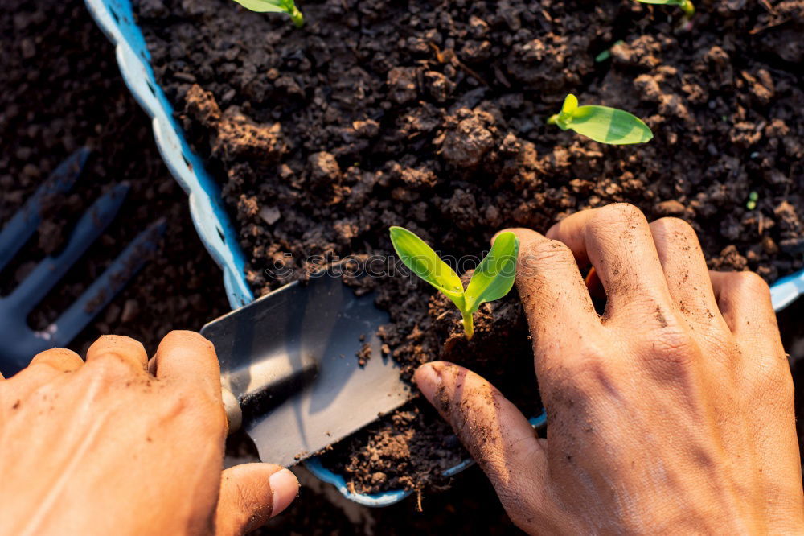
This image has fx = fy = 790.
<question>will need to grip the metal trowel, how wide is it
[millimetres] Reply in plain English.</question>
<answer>For the metal trowel, the width is 73 mm.</answer>
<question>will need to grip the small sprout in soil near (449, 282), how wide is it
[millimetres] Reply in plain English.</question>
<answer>For the small sprout in soil near (449, 282), the width is 47 mm.</answer>
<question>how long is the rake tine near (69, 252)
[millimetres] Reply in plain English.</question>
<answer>The span of the rake tine near (69, 252) along its longest direction is 90 mm.</answer>
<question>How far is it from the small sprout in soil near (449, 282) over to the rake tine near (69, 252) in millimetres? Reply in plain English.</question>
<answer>The Euclidean distance from the small sprout in soil near (449, 282) to the rake tine near (69, 252) measures 227 mm.</answer>
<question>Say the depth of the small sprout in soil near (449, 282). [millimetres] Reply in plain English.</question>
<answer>Looking through the camera, the small sprout in soil near (449, 282) is about 316 mm away.</answer>
